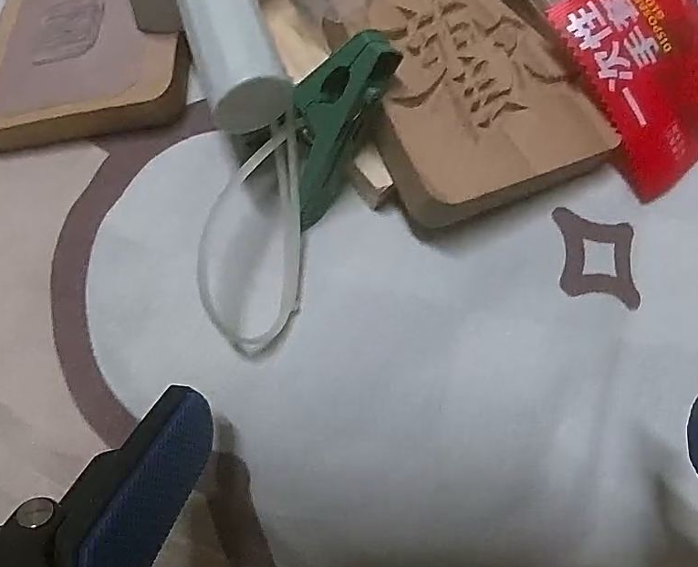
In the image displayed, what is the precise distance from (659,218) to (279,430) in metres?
0.119

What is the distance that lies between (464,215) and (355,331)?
0.039m

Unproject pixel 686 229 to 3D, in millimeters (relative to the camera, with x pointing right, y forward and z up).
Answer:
(97, 143, 14)

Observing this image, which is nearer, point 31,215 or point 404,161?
point 404,161

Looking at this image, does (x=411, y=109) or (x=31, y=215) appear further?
(x=31, y=215)

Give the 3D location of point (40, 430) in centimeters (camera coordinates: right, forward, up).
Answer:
(-8.6, 13.6, -4.1)

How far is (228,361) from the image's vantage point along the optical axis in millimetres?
140

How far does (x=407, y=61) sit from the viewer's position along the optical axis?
0.440 feet

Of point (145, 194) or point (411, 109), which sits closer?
point (411, 109)

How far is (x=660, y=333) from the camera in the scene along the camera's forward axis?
0.137m

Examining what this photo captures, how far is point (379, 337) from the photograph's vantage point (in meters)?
0.140

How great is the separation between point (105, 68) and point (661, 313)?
0.173 m

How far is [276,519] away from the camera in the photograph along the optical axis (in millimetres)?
131

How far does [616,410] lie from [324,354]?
0.077 meters

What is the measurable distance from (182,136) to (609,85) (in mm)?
120

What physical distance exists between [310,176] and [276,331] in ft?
0.128

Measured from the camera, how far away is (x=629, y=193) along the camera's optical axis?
0.477 ft

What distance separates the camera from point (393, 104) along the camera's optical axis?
130 mm

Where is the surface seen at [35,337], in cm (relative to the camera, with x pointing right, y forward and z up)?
(-8.9, 14.1, -1.7)

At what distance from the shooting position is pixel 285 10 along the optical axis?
0.150m

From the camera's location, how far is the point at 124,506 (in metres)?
0.080
